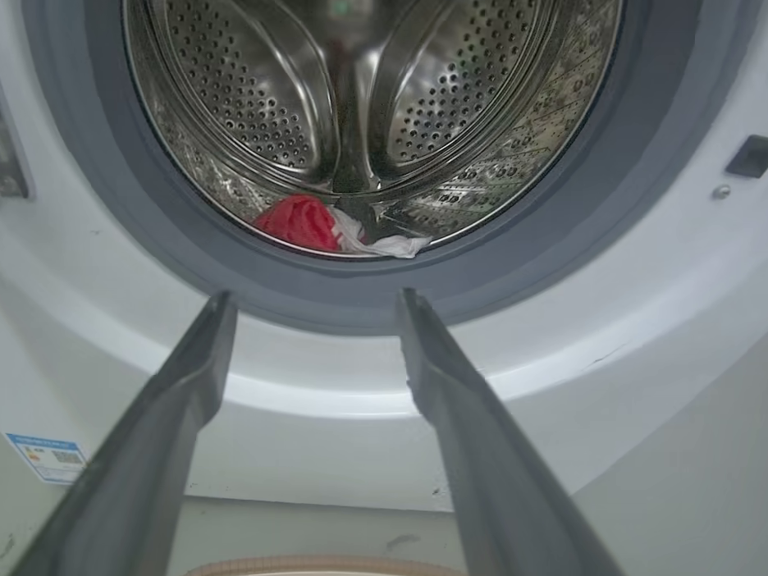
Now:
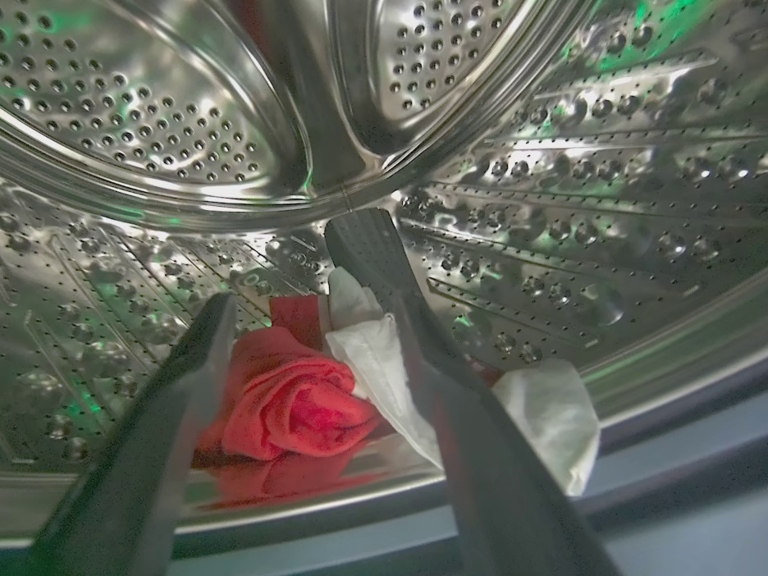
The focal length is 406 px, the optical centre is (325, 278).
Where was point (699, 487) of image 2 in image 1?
[463, 253]
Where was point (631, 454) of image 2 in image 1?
[442, 249]
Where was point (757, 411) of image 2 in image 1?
[491, 225]
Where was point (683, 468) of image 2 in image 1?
[460, 249]
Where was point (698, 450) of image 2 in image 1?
[467, 242]
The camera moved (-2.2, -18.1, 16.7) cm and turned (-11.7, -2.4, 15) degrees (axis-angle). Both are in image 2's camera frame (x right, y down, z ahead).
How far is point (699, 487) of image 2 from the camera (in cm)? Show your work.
Match in image 1: (463, 253)
Lens distortion: too large to triangulate
Depth ≈ 13.0 cm
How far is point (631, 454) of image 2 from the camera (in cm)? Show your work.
Match in image 1: (442, 249)
Lens distortion: too large to triangulate
Depth ≈ 14.7 cm
